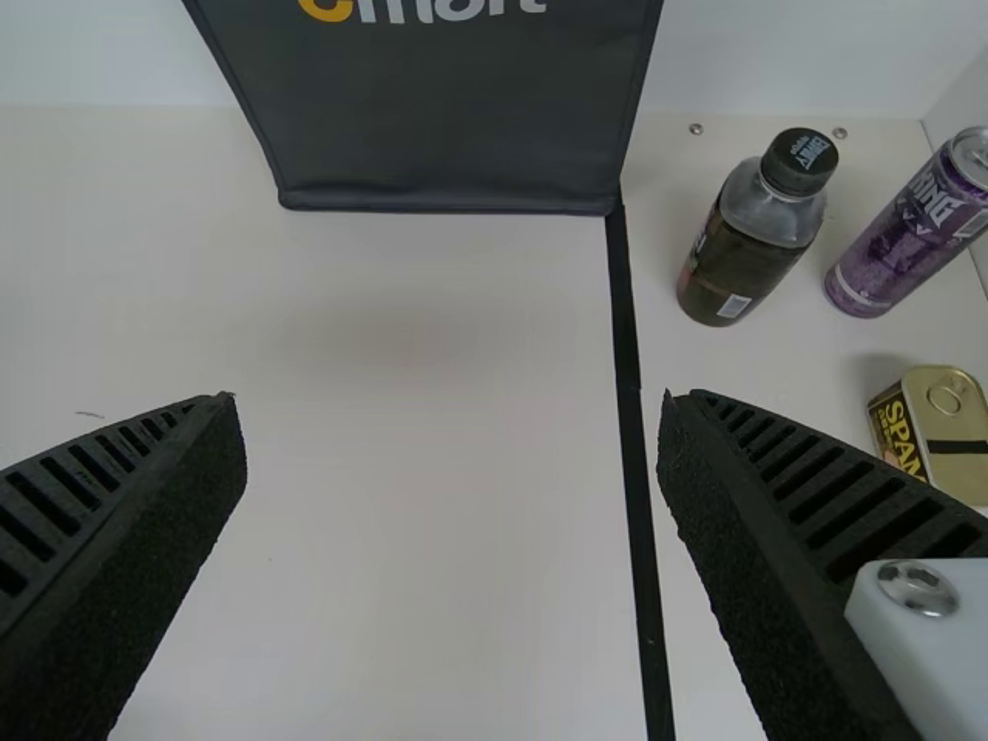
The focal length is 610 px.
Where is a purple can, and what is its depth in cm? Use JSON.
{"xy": [920, 226], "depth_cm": 40.8}
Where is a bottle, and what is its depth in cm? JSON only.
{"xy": [752, 232], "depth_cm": 39.1}
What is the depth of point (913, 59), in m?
0.547
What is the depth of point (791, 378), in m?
0.478
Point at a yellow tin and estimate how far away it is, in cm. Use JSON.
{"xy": [933, 426], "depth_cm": 41.4}
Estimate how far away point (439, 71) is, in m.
0.416
